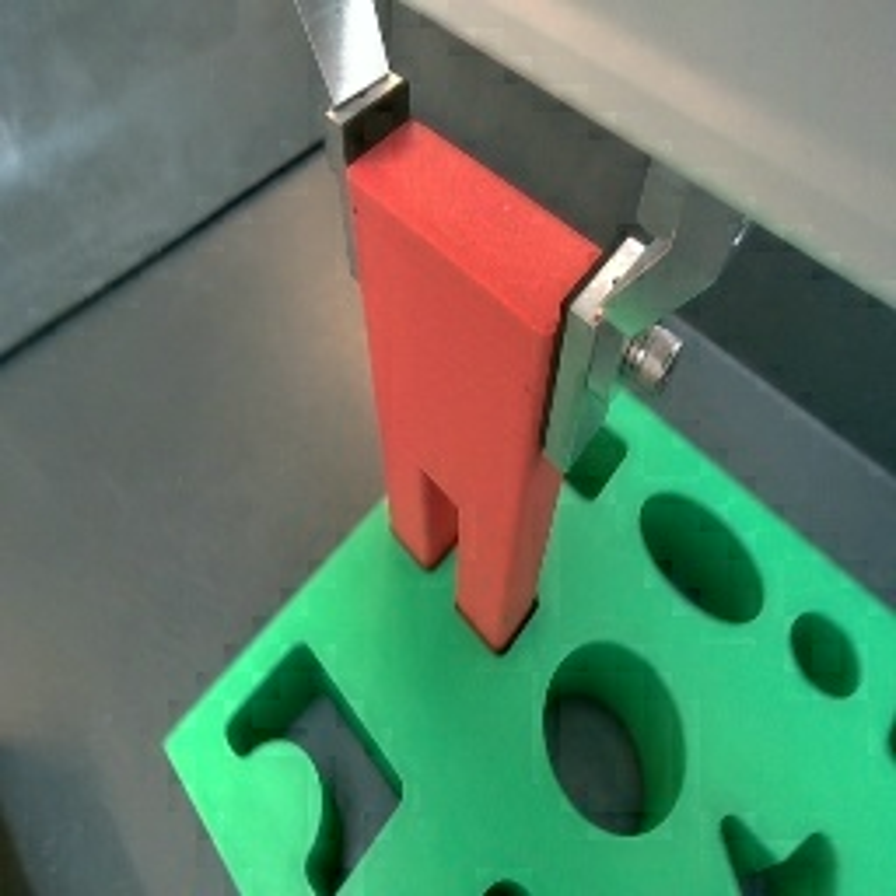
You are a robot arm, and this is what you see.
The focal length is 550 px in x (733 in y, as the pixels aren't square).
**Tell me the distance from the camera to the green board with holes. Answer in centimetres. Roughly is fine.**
21

